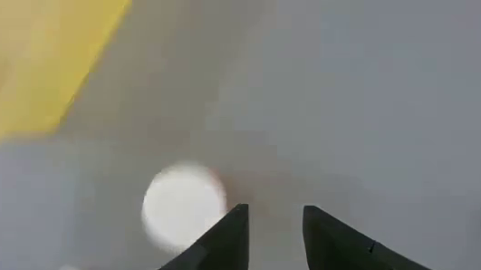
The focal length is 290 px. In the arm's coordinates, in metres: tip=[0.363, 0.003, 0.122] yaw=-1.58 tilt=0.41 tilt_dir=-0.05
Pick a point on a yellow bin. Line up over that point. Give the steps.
Yellow bin: at (42, 62)
Going straight down, the gripper lands at: (260, 199)
Gap right in the image ~ -0.143 m
Gap up in the image ~ 0.091 m
Image right, in the arm's axes = (cos(yaw), sin(yaw)) = (cos(-1.58), sin(-1.58)) = (-0.009, -1.000)
Image up, in the arm's axes = (-sin(yaw), cos(yaw)) = (1.000, -0.009)
Move = gap right * image right + gap up * image up = -0.143 * (-0.009, -1.000) + 0.091 * (1.000, -0.009) = (0.092, 0.142) m
New position = tip + move = (0.363, 0.003) + (0.092, 0.142) = (0.455, 0.145) m
Distance to move = sqrt(0.092**2 + 0.142**2) = 0.169 m
Lined up before the move (within 0.02 m)? 0.169 >= 0.02, so no
